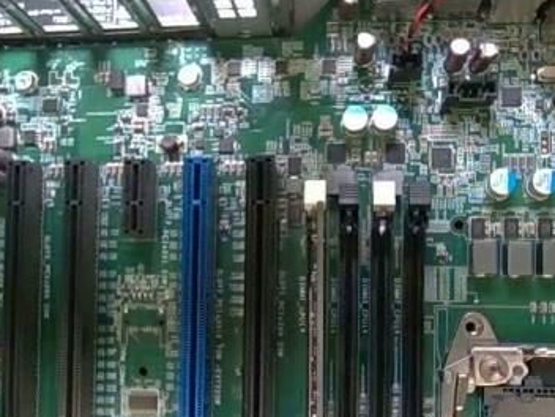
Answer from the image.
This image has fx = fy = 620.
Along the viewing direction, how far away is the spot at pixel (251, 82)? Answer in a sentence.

The spot at pixel (251, 82) has a depth from the camera of 0.214 metres.

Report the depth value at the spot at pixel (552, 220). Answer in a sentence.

The distance from the camera to the spot at pixel (552, 220) is 0.196 metres.

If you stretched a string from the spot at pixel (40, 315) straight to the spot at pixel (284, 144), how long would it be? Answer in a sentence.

In the real scene, the spot at pixel (40, 315) and the spot at pixel (284, 144) are separated by 0.101 metres, point to point.

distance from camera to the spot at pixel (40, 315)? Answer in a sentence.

Measured from the camera, the spot at pixel (40, 315) is 0.208 metres away.

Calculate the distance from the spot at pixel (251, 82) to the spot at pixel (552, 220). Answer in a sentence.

The actual distance between the spot at pixel (251, 82) and the spot at pixel (552, 220) is close to 0.107 metres.

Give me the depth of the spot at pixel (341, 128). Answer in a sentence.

The spot at pixel (341, 128) is at a depth of 0.207 metres.

